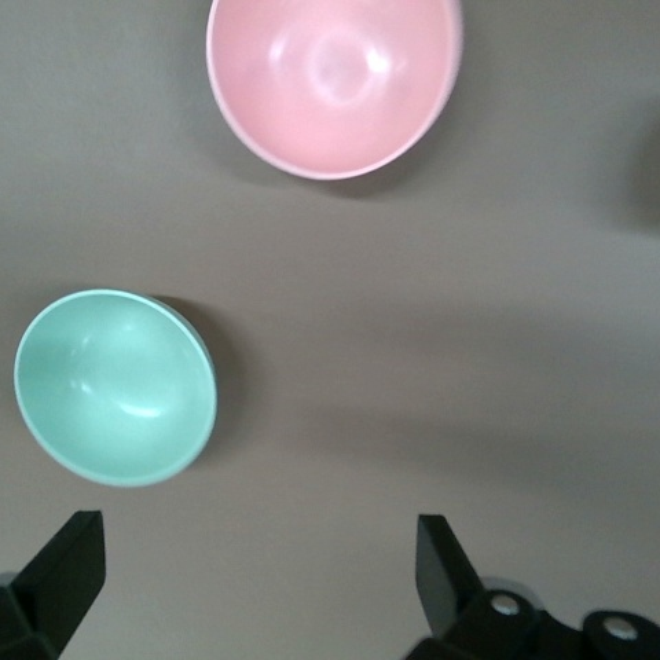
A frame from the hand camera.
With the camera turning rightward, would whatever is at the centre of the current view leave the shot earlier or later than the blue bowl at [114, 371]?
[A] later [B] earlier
[A] later
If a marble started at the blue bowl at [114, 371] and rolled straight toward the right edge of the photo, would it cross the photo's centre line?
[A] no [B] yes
[B] yes
